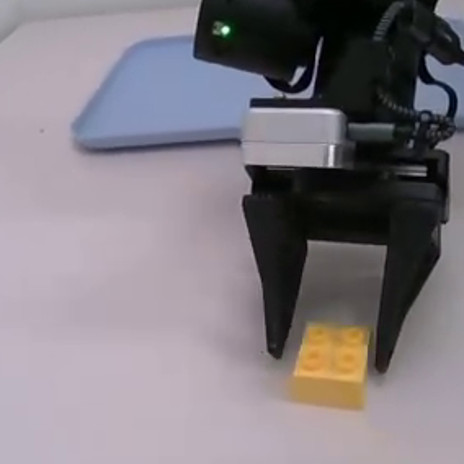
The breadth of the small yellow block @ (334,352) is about 0.031 m.
